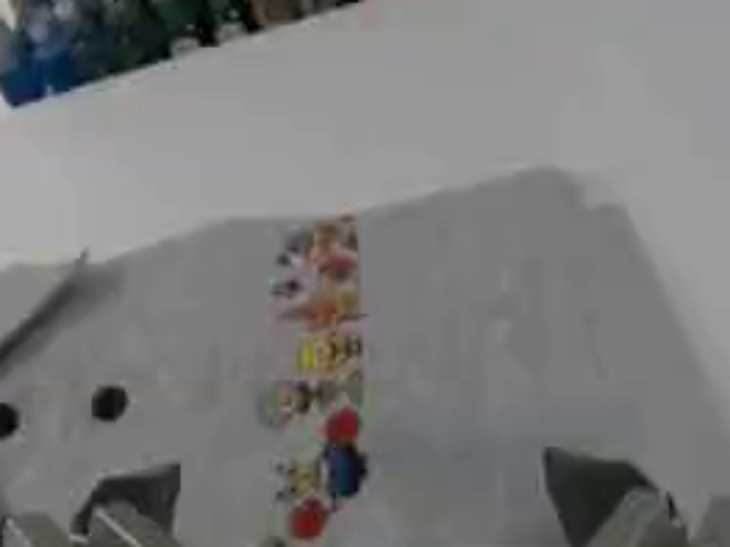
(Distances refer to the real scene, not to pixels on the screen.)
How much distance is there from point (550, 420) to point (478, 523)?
42 mm

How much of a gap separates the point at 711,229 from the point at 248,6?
1.149 meters

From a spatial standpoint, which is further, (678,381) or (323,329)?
(323,329)

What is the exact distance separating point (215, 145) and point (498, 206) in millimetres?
183

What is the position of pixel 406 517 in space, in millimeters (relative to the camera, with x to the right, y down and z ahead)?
(13, 76, 287)

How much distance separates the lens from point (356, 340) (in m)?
0.353

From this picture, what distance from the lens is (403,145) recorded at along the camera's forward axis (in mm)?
440

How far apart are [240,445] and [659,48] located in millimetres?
267

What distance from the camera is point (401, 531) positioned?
11.18 inches

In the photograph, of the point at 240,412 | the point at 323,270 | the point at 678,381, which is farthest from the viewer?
the point at 323,270

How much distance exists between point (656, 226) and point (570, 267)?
3.6cm

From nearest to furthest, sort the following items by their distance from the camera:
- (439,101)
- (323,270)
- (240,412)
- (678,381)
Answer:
(678,381) < (240,412) < (323,270) < (439,101)

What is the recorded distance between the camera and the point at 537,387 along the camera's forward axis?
0.308 meters

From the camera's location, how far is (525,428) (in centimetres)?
29.8

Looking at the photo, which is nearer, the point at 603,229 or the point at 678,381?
the point at 678,381

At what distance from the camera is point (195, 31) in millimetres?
1387

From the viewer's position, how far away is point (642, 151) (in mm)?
381

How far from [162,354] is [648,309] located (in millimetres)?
195

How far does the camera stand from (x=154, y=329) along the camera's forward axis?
1.300ft

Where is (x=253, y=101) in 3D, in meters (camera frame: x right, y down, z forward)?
(-0.063, -0.097, 0.521)

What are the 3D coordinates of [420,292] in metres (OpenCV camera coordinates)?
(0.021, 0.008, 0.360)

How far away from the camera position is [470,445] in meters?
0.299
